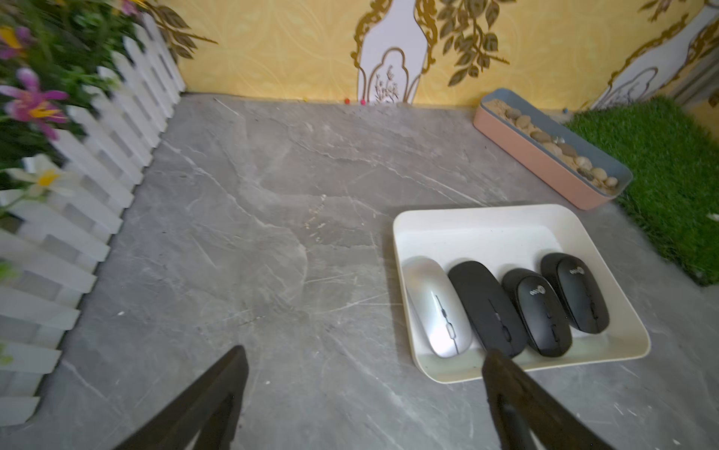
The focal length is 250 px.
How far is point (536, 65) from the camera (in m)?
0.49
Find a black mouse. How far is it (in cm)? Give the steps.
Position in the image: (495, 321)
Endpoints: (469, 319), (508, 298)
Span in the image = √((508 − 469)² + (319 − 298)²) = 44 px
Actual span ≈ 5.6 cm
Distance = focal length × actual span ÷ span in the image = 250 × 5.6 ÷ 44 = 31.8 cm
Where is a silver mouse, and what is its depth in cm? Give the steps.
Position in the image: (435, 302)
Endpoints: (416, 315), (457, 296)
Span in the image = √((457 − 416)² + (315 − 296)²) = 45 px
Actual span ≈ 5.5 cm
Distance = focal length × actual span ÷ span in the image = 250 × 5.5 ÷ 45 = 30.6 cm
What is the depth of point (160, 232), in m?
0.34
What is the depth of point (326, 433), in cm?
24.8
